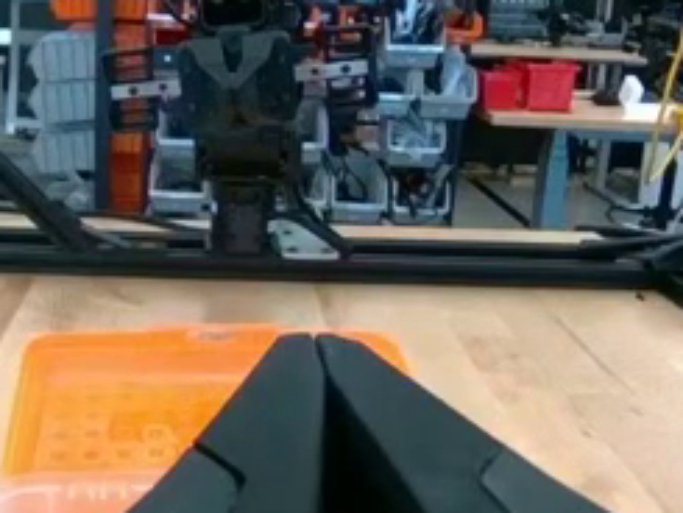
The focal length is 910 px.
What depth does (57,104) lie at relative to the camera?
2709 millimetres

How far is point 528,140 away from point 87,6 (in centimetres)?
137.9

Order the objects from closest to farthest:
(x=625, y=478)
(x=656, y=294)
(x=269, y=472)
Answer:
1. (x=269, y=472)
2. (x=625, y=478)
3. (x=656, y=294)

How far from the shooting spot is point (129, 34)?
252.9cm

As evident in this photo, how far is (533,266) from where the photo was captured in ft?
2.700

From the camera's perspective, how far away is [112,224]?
84.5cm

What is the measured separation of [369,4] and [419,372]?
1789 mm

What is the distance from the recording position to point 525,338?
70.0cm

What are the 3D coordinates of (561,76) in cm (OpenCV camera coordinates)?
(57.8, -48.5, 248.5)

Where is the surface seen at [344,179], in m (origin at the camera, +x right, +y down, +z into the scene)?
(-0.001, -0.207, 2.426)

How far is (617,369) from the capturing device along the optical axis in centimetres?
65.9

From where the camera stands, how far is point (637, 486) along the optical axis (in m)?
0.515

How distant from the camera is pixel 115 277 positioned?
74.9 cm

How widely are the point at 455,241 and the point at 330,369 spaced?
0.790 metres

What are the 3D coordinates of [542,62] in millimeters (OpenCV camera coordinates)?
(529, -524, 2487)

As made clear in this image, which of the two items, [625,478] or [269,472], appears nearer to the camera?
[269,472]

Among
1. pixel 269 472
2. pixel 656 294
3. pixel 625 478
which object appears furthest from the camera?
pixel 656 294

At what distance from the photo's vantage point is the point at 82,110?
105.14 inches

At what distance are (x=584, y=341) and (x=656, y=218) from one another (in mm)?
2963

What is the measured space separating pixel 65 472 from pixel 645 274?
0.575m

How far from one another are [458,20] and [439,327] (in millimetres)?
1797
